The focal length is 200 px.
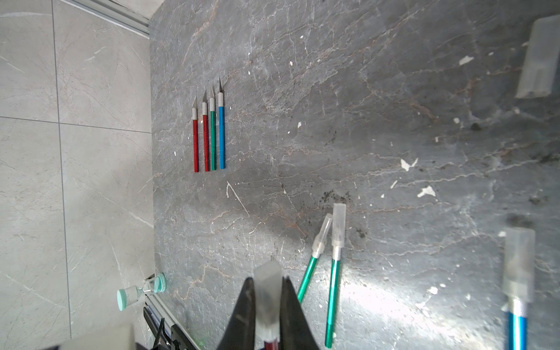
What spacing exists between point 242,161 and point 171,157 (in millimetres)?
251

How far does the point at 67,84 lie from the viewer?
0.472 meters

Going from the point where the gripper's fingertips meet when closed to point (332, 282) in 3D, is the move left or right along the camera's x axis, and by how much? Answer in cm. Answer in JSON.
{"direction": "right", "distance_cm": 6.4}

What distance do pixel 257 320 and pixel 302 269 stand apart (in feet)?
0.541

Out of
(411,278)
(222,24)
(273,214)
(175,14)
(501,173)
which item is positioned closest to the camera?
(501,173)

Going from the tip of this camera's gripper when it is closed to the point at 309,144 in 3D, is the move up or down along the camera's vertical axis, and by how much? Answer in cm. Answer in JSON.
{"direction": "up", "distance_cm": 8.3}

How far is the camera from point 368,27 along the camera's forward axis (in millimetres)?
176

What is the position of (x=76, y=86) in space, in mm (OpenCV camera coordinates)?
(-477, -206, 484)

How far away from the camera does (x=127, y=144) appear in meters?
0.569

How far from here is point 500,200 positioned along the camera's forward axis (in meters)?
0.129

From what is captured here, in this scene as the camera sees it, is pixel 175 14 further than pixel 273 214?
Yes

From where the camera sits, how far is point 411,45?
0.513 feet

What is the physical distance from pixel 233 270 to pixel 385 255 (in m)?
0.233

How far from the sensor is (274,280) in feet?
0.272

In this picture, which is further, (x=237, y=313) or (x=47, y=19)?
(x=47, y=19)

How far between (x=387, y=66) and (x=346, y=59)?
3.9 cm

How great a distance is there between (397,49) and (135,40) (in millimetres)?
692

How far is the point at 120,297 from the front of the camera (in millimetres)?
446

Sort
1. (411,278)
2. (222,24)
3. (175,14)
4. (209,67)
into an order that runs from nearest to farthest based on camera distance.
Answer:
(411,278), (222,24), (209,67), (175,14)

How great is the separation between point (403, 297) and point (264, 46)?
29.6 cm

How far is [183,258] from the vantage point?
0.439 meters

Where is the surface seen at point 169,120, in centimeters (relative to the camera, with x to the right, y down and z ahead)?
(-23.3, -11.9, 45.7)

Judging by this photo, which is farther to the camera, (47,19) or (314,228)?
(47,19)

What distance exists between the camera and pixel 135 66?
0.571 metres

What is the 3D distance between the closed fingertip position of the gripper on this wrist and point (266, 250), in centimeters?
18.1

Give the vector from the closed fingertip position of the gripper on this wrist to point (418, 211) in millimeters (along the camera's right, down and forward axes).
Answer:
(120, -23, 63)

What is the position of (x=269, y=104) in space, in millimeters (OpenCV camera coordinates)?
(0, -86, 255)
